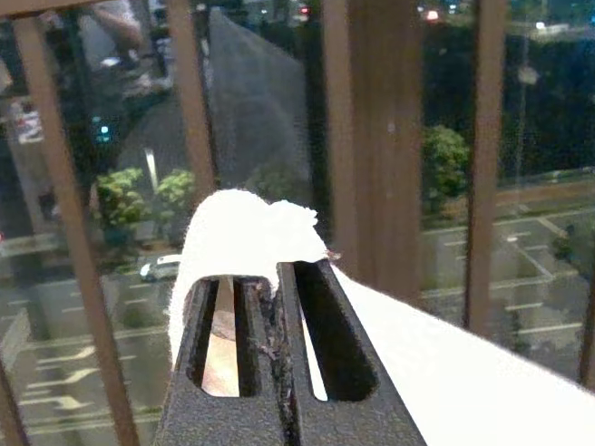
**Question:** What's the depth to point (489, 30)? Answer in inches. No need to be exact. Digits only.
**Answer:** 20

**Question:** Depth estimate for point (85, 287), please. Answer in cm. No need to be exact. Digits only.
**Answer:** 57

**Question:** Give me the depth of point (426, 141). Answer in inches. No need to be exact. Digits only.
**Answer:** 22

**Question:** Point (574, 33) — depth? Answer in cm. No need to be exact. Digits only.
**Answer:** 54

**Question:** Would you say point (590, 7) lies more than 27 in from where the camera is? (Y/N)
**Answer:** N

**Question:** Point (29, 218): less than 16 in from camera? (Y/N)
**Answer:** N

